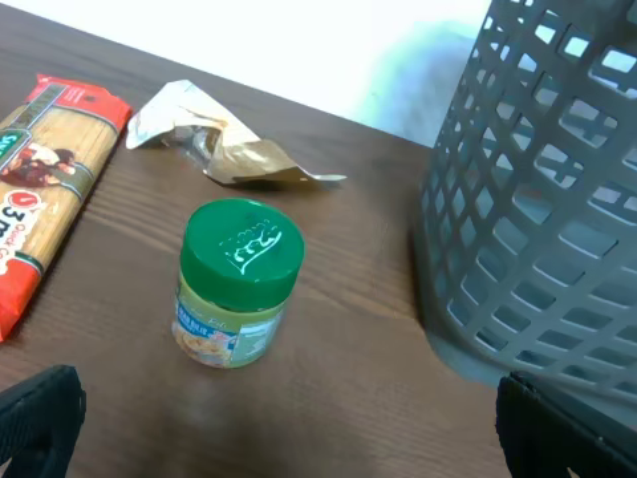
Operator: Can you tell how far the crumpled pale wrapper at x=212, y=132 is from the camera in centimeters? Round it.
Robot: Roughly 40 cm.
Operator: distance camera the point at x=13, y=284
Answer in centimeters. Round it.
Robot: Roughly 23 cm.
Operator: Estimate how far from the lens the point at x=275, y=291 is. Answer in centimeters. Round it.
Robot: Roughly 22 cm.
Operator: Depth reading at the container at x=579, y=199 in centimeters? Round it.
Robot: Roughly 21 cm.
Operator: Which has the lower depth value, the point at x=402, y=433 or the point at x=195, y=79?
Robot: The point at x=402, y=433.
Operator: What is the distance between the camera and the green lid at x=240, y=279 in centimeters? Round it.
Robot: Roughly 21 cm.
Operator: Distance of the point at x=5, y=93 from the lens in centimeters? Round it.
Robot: Roughly 41 cm.
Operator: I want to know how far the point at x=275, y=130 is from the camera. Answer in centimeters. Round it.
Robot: Roughly 52 cm.
